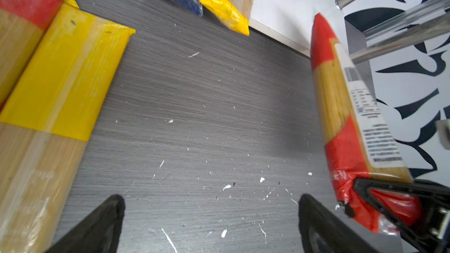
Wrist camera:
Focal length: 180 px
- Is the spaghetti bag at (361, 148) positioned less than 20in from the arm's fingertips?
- Yes.
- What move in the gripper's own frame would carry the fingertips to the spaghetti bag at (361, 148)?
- 7.7in right, 2.5in down, 4.6in forward.
